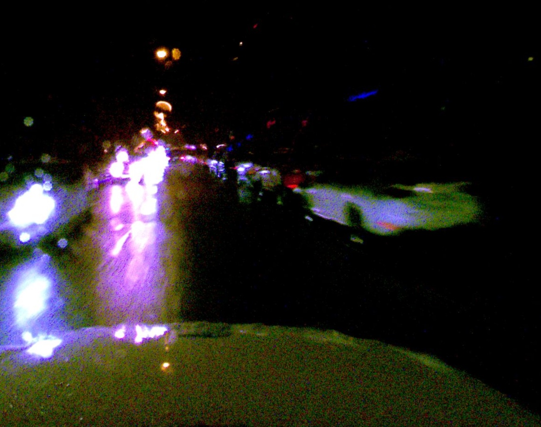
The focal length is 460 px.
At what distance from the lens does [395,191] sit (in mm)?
7042

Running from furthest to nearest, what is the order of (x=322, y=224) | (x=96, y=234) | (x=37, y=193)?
(x=322, y=224) → (x=96, y=234) → (x=37, y=193)

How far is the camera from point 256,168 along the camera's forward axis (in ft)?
61.4

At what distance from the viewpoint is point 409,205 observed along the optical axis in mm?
6428

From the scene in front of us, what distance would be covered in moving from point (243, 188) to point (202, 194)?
261cm

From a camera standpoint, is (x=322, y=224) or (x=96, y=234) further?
(x=322, y=224)

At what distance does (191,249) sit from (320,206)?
3.32m

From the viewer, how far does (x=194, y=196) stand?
51.1ft

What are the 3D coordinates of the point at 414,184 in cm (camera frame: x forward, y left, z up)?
(709, -205, 44)

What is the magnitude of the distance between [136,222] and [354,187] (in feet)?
15.5

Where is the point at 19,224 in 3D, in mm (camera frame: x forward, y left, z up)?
(7097, 4138, -232)

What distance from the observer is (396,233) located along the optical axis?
709cm

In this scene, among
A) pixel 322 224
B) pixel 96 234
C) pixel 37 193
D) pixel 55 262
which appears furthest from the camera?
pixel 322 224

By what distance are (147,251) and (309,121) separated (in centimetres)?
3712

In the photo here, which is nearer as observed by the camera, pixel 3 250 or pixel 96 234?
pixel 3 250

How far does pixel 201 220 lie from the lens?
1023cm

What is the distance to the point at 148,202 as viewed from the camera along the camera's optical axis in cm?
1358

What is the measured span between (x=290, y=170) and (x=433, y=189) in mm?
6067

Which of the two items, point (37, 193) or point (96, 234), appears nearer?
point (37, 193)

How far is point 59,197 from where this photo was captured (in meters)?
7.71

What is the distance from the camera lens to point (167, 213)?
11443 mm

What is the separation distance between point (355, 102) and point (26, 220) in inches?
1544

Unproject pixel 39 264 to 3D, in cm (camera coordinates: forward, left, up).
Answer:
(736, 388, -89)
